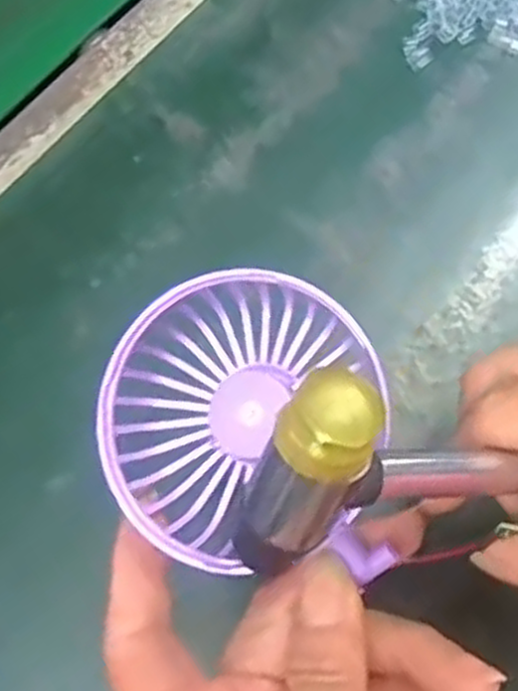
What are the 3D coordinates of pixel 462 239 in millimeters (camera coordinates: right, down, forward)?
(94, -49, 355)

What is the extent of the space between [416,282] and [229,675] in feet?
0.598

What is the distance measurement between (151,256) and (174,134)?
0.062 meters

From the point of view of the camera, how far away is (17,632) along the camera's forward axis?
340 mm

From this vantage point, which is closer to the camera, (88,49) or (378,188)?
(378,188)

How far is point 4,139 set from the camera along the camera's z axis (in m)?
0.391

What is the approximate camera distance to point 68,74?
1.298 feet

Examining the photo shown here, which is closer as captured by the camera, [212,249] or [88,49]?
[212,249]

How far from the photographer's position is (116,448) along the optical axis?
25.9cm

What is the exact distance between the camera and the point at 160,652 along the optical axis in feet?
0.790

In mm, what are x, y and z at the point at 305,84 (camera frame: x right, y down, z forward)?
(23, -130, 378)

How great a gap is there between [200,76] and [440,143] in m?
0.124

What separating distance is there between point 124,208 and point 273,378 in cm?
14.3

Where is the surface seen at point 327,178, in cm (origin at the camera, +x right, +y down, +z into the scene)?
(3.2, -8.0, 36.7)

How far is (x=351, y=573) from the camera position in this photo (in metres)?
0.241

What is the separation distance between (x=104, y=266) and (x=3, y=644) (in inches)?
6.17

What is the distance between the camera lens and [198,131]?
1.237 feet

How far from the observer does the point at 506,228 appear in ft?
1.160

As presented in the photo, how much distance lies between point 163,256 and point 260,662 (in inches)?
7.33

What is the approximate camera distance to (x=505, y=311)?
0.346m
